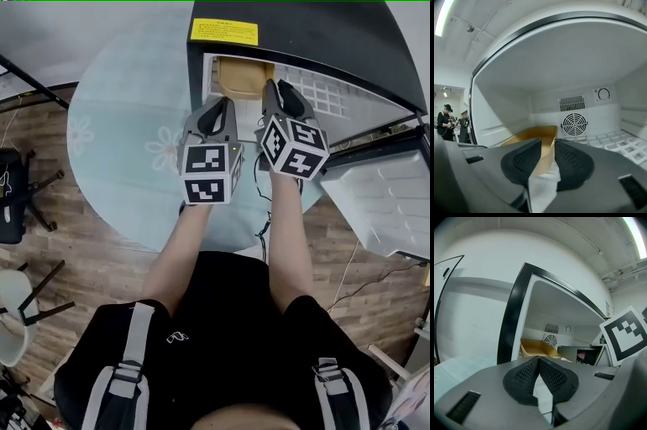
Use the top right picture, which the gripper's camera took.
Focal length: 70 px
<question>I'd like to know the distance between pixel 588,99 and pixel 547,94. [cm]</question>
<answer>~14.6 cm</answer>
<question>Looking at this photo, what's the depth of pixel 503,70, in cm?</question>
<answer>~10.1 cm</answer>
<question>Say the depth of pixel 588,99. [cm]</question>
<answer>~19.5 cm</answer>
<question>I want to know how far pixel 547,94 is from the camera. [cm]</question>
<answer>~25.3 cm</answer>
